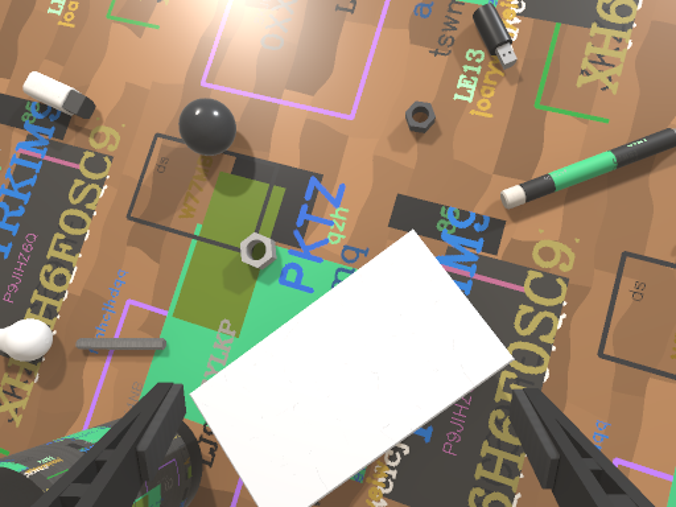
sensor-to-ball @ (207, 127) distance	28.3 cm
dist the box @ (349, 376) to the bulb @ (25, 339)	21.6 cm
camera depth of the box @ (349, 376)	19.3 cm
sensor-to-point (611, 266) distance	27.0 cm
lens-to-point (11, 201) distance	33.2 cm
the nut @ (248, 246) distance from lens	29.5 cm
